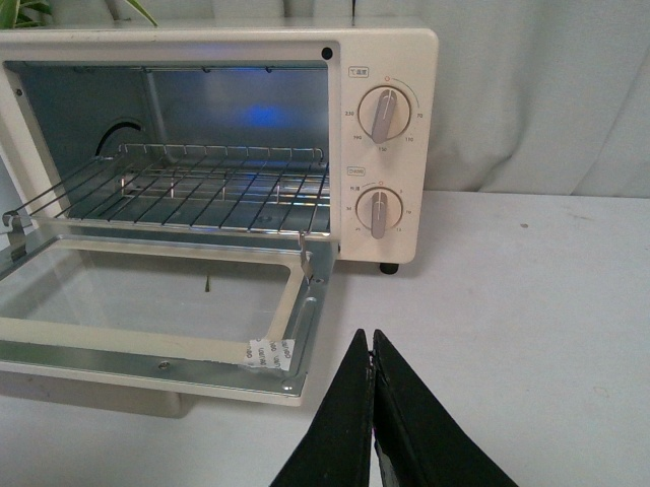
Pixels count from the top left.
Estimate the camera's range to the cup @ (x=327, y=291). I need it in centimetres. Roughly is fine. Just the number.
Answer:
not visible
